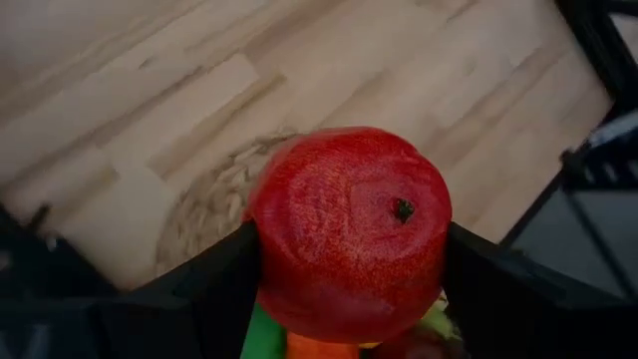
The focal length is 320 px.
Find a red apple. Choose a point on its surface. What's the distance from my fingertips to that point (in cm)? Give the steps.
Where the fingertips would meet: at (351, 238), depth: about 11.0 cm
Red apple: at (347, 231), depth: about 8.9 cm
Ahead = object depth - fingertip depth = 8.9 - 11.0 = -2.1 cm
Right of the fingertips: about -0.3 cm
Down from the fingertips: about -0.5 cm
Straight-line distance = sqrt(ahead^2 + right^2 + down^2) = sqrt((-2.1)^2 + (-0.3)^2 + (-0.5)^2) = 2.2 cm
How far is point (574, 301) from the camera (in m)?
0.058
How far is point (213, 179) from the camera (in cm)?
38.6
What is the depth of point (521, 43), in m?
0.558
